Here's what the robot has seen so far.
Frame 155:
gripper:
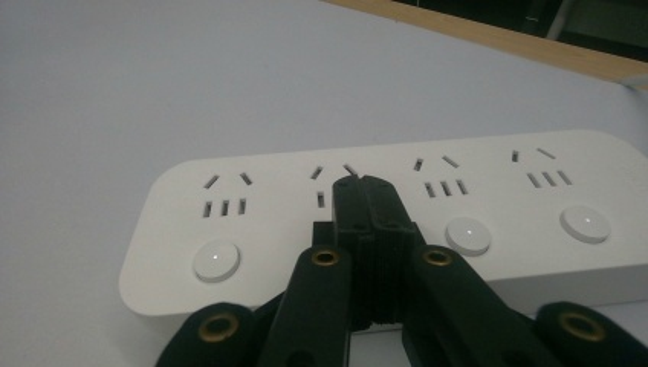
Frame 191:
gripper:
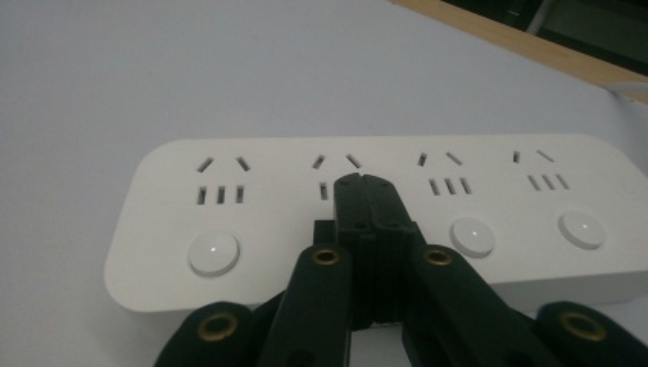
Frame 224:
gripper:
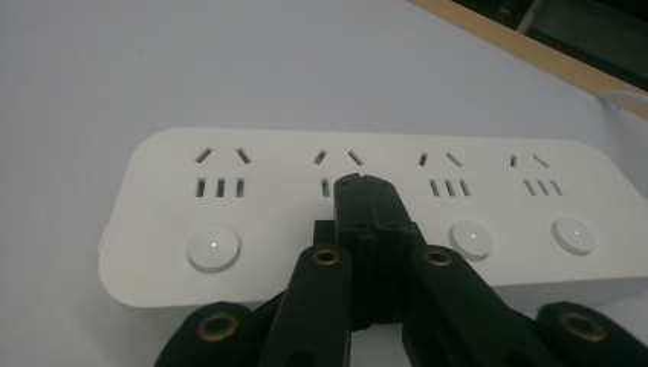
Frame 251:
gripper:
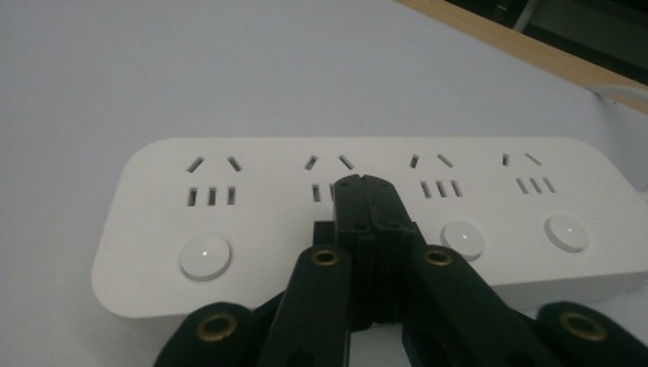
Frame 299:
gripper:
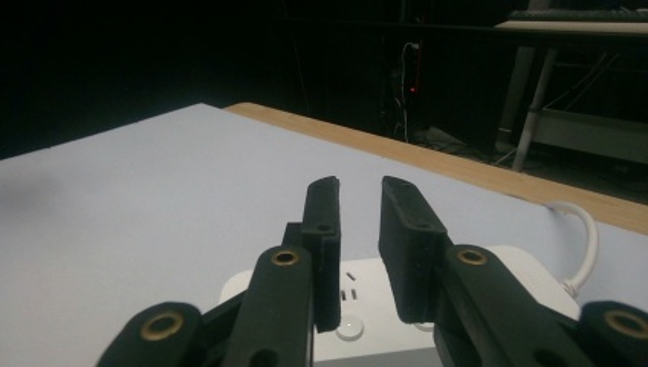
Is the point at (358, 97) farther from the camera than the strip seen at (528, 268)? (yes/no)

Yes

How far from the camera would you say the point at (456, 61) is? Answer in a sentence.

From where the picture was taken, the point at (456, 61) is about 184.1 cm away.

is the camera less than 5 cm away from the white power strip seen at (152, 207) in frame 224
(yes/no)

No

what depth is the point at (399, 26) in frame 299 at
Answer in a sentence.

The photo places the point at (399, 26) in frame 299 at a depth of 103.9 cm.

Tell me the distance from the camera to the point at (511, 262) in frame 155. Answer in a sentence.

The point at (511, 262) in frame 155 sits 10.7 cm from the camera.

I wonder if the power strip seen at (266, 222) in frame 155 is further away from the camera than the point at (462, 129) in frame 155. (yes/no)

No

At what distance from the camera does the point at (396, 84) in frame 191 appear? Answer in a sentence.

The point at (396, 84) in frame 191 lies at roughly 22.3 cm from the camera.

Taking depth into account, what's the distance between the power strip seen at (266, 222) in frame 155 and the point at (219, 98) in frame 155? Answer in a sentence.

The real-world distance between the power strip seen at (266, 222) in frame 155 and the point at (219, 98) in frame 155 is approximately 14.2 cm.

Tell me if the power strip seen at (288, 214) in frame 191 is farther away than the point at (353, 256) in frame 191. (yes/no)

Yes

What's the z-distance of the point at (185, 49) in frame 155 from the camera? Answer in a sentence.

The point at (185, 49) in frame 155 has a depth from the camera of 28.4 cm.

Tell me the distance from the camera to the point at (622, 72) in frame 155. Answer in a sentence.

Along the camera's viewing axis, the point at (622, 72) in frame 155 is 27.8 cm out.

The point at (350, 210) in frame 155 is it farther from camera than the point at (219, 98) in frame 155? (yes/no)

No

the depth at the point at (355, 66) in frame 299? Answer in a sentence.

The range from the camera to the point at (355, 66) in frame 299 is 155.0 cm.

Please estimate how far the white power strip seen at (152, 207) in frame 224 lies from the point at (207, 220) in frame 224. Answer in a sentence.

As the crow flies, the white power strip seen at (152, 207) in frame 224 to the point at (207, 220) in frame 224 is 1.8 cm.

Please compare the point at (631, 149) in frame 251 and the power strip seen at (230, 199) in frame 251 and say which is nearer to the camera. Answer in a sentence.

Between the point at (631, 149) in frame 251 and the power strip seen at (230, 199) in frame 251, the one that comes first in depth is the power strip seen at (230, 199) in frame 251.

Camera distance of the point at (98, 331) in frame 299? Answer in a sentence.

Along the camera's viewing axis, the point at (98, 331) in frame 299 is 21.2 cm out.

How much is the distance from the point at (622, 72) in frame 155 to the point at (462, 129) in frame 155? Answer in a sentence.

The point at (622, 72) in frame 155 and the point at (462, 129) in frame 155 are 19.2 cm apart.

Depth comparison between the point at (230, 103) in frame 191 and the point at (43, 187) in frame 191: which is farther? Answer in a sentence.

From the camera's viewpoint, the farther of the point at (230, 103) in frame 191 and the point at (43, 187) in frame 191 is the point at (230, 103) in frame 191.

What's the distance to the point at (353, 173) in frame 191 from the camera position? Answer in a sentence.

The estimated depth of the point at (353, 173) in frame 191 from the camera is 12.5 cm.

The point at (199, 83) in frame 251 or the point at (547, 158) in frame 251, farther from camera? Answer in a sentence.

Between the point at (199, 83) in frame 251 and the point at (547, 158) in frame 251, the more distant from the lens is the point at (199, 83) in frame 251.

